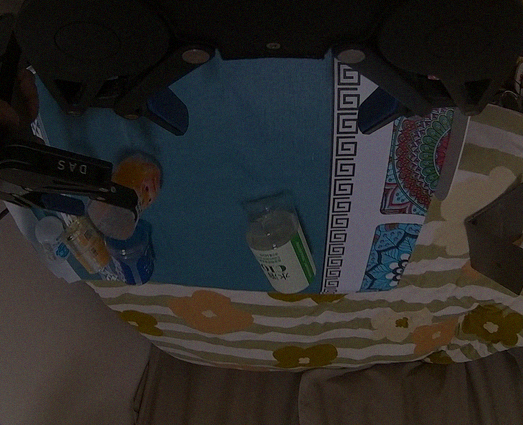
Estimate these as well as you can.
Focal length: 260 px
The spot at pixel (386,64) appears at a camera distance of 5.8 cm.
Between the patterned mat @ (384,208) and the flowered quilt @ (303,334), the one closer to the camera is the patterned mat.
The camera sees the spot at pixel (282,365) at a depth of 102.5 cm.
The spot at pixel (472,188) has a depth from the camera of 44.3 cm.
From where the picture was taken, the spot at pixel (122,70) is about 6.0 cm away.
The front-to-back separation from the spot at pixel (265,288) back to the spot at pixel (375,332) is 43.7 cm.
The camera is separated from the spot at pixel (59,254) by 38.0 cm.
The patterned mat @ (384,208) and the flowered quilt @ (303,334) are 72.2 cm apart.
